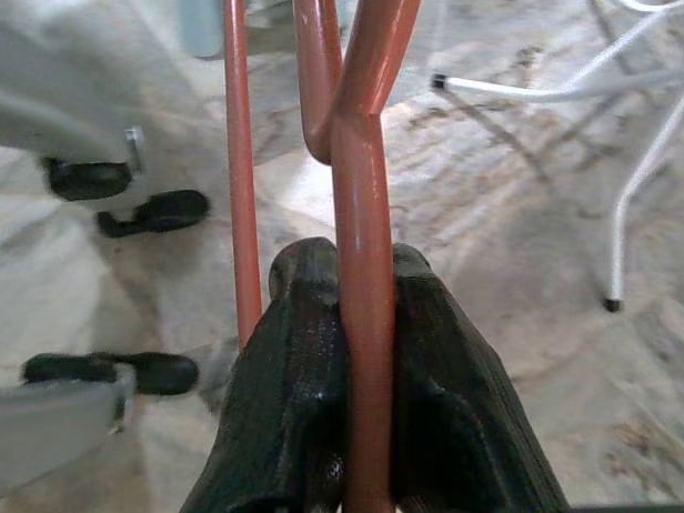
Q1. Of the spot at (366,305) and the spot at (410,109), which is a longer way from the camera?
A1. The spot at (410,109)

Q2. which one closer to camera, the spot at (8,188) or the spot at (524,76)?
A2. The spot at (8,188)

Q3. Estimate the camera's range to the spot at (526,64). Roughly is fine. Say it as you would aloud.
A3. One thousand thirty-four millimetres

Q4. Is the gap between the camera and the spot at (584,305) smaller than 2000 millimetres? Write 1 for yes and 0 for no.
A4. 1

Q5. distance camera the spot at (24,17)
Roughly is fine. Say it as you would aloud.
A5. Eight hundred ninety-nine millimetres

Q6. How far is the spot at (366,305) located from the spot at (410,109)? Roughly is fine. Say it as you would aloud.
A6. Nine hundred sixty-nine millimetres

